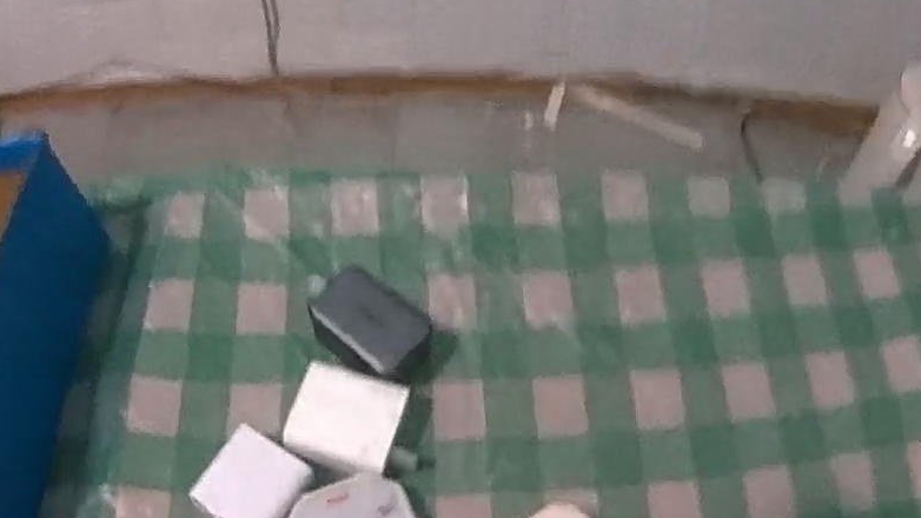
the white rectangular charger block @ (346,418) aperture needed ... 2.3 inches
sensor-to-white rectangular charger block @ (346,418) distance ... 15.5 inches
